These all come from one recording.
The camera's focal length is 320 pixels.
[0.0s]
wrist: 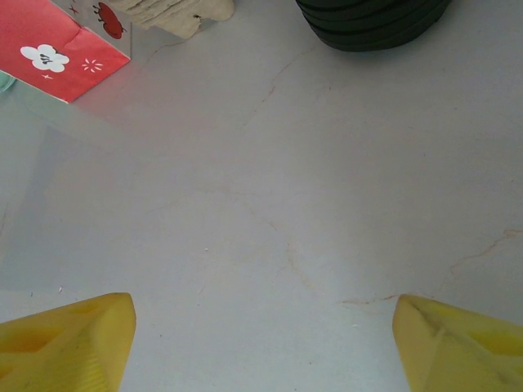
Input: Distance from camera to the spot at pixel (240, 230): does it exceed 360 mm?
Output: No
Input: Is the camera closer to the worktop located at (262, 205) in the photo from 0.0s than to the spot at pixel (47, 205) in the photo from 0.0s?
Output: Yes
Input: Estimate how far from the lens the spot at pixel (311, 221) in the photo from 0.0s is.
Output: 190 mm, roughly.
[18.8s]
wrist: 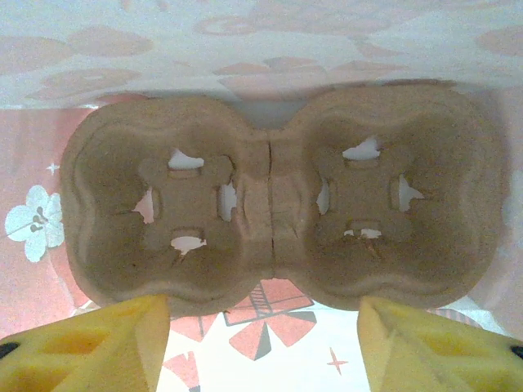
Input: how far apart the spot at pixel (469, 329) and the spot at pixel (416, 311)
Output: They're about 12 mm apart.
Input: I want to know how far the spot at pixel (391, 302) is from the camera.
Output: It's roughly 85 mm from the lens.
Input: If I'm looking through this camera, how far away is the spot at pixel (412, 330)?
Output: I'd estimate 70 mm.
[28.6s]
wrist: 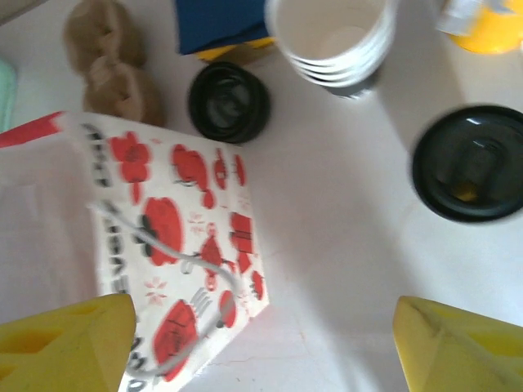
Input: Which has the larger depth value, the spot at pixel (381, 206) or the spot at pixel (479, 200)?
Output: That would be the spot at pixel (381, 206).
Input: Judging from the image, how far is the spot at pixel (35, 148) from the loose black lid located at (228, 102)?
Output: My estimate is 218 mm.
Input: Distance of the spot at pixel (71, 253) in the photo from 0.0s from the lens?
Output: The camera is 304 mm from the spot at pixel (71, 253) in the photo from 0.0s.
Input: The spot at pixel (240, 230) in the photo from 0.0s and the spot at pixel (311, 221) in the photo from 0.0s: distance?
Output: 50 mm
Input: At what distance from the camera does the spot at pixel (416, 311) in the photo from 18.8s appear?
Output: Its depth is about 79 mm.
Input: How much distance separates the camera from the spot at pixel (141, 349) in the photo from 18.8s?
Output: Roughly 74 mm from the viewpoint.
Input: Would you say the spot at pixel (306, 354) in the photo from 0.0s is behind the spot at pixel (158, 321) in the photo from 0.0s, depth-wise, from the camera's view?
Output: No
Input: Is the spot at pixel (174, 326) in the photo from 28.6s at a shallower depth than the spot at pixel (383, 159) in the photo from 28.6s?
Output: Yes
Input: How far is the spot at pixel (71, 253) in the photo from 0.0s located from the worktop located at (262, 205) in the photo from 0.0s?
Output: ~209 mm
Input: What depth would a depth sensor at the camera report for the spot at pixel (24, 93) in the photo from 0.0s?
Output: It's about 464 mm away.
